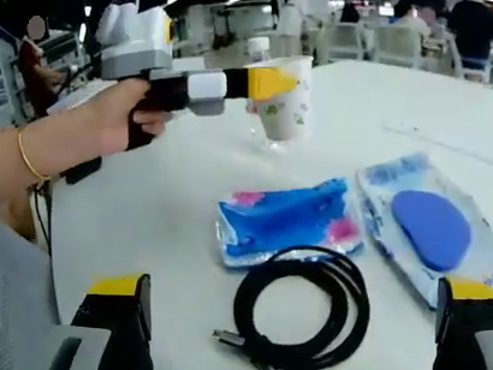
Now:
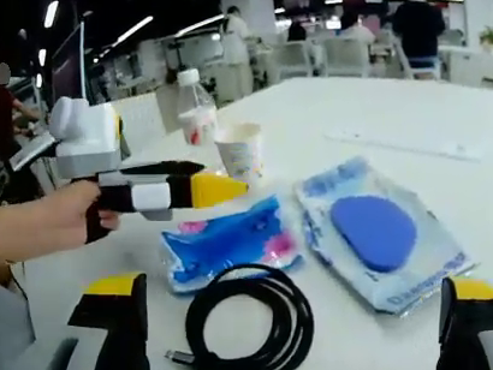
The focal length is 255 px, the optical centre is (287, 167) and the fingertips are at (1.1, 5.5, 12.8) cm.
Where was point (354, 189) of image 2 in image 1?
[415, 183]
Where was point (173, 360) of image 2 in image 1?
[221, 341]
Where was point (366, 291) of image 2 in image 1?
[423, 287]
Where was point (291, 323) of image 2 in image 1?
[347, 312]
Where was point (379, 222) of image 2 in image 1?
[437, 221]
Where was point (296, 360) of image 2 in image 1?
[348, 351]
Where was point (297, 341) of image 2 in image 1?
[351, 331]
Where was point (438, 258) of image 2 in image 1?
[488, 266]
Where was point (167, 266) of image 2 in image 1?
[220, 237]
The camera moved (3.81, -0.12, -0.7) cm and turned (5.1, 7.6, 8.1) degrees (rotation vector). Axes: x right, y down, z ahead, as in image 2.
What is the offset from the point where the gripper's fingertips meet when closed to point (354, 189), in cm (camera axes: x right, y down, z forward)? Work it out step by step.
In image 1: (415, 183)
Lens distortion: too large to triangulate
Depth by eye ≈ 30.4 cm
Right of the camera ≈ 8.2 cm
Down from the camera ≈ 2.7 cm
From the fingertips = (right, down, depth) - fingertips = (8.2, 2.7, 30.4) - (1.1, 5.5, 12.8) = (7.1, -2.8, 17.6) cm
Is that point where the fingertips would close? no
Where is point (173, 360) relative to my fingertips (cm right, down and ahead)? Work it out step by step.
In image 1: (221, 341)
Lens distortion: too large to triangulate
Depth by eye ≈ 13.3 cm
Right of the camera ≈ -8.4 cm
Down from the camera ≈ 14.3 cm
From the fingertips = (right, down, depth) - fingertips = (-8.4, 14.3, 13.3) - (1.1, 5.5, 12.8) = (-9.5, 8.8, 0.5) cm
Is that point where the fingertips would close? no
